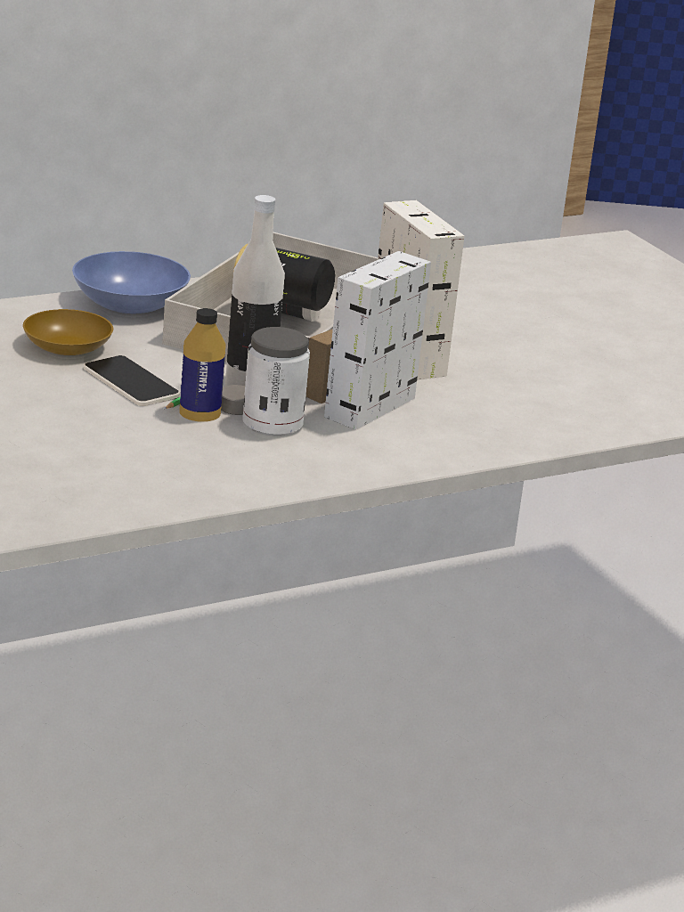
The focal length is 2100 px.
Checking: how far is the spot at (485, 354) from my camera right now? Give it in metres. Answer in a sentence.
=> As far as I can tell, the spot at (485, 354) is 3.38 m from the camera.
The bottle near (202, 370) or the spot at (362, 128), farther from camera? Answer in a sentence.
=> Ranking the bottle near (202, 370) and the spot at (362, 128) by depth, the farther comes out as the spot at (362, 128).
Determine the distance from the spot at (388, 316) to the bottle near (202, 370). Give it in metres. Answer in a sentence.
=> The distance separating the spot at (388, 316) and the bottle near (202, 370) is roughly 0.28 m.
the bowl near (130, 280) or the jar near (276, 381) nearer to camera
Answer in a sentence.
=> Looking at the bowl near (130, 280) and the jar near (276, 381), what sits nearer the lens is the jar.
How far is the spot at (587, 907) from me, looking through this camera? Give it in metres. Answer in a sentence.
=> The distance from the camera to the spot at (587, 907) is 3.42 m.
